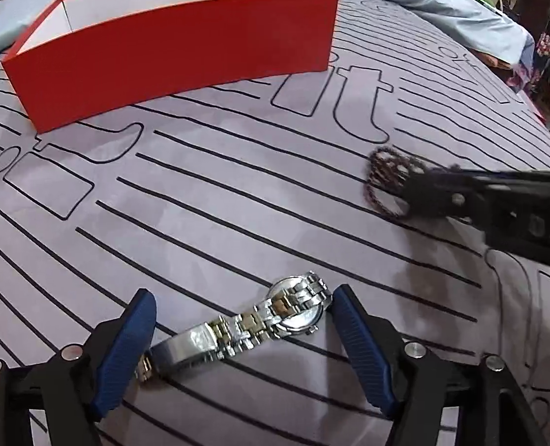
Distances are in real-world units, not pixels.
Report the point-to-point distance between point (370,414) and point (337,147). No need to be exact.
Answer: Approximately 0.14 m.
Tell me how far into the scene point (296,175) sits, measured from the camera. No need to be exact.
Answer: Approximately 0.16 m.
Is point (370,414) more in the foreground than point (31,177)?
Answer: Yes.
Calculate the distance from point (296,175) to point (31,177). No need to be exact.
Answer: Approximately 0.16 m.
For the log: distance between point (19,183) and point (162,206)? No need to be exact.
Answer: Approximately 0.10 m.
